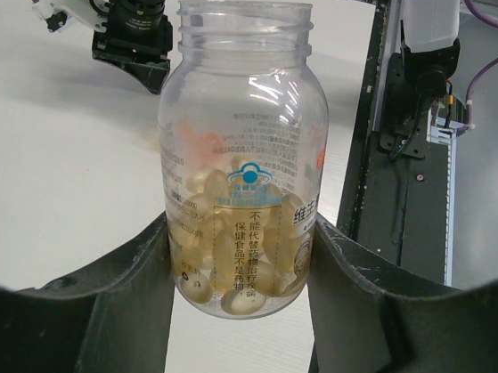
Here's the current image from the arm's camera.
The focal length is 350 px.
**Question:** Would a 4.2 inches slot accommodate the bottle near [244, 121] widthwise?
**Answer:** Yes.

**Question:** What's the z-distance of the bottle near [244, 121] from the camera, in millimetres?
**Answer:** It's about 91 millimetres away.

